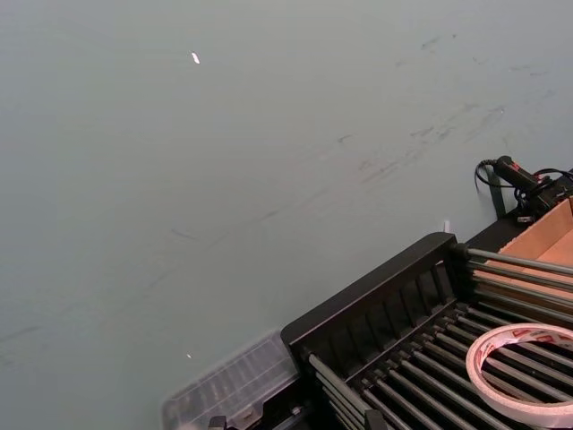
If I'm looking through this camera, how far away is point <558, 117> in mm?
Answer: About 612 millimetres from the camera.
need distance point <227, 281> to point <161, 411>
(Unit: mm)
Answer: It comes to 174 millimetres.
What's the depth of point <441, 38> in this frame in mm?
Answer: About 487 millimetres from the camera.
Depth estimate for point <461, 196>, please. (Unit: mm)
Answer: That's 554 millimetres.
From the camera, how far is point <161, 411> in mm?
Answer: Point <161, 411> sits about 422 millimetres away.
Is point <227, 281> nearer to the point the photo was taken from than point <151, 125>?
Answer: no
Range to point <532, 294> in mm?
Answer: About 359 millimetres.
